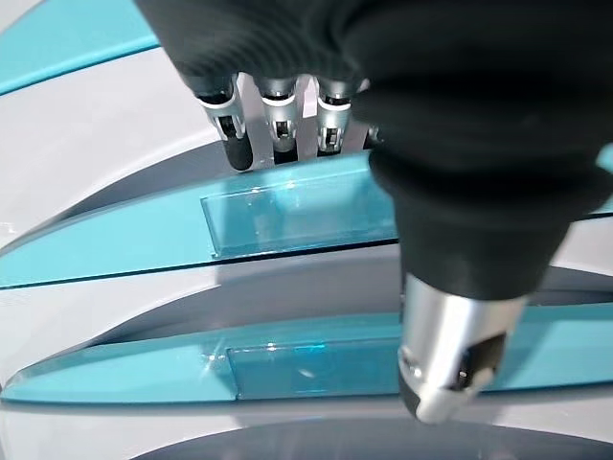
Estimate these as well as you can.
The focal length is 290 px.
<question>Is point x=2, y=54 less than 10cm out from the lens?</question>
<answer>no</answer>
